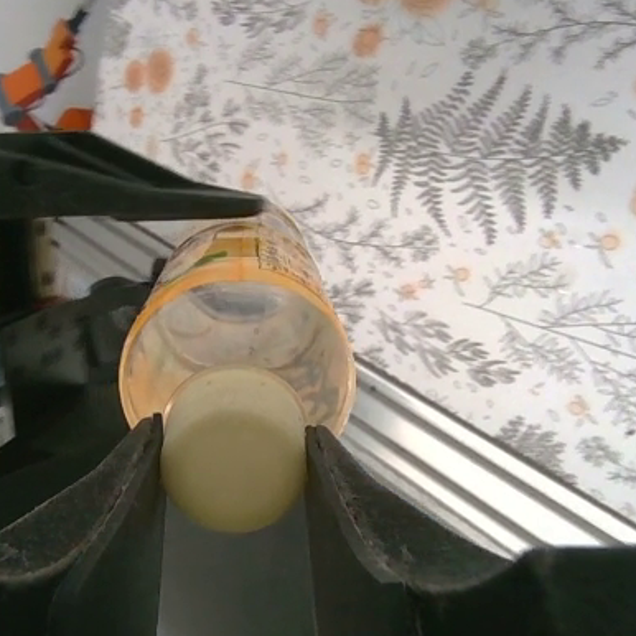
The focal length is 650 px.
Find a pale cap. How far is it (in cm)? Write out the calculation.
Pixel: (231, 473)
Edges: (233, 368), (233, 533)
Size in pixels = 533 - 368 = 165 px
Actual size ~ 3.4 cm
Distance = focal length * actual size / size in pixels = 650 * 3.4 / 165 = 13.4 cm
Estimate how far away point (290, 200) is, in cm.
51.3
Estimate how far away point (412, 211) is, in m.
0.437
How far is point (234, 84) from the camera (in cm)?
53.8
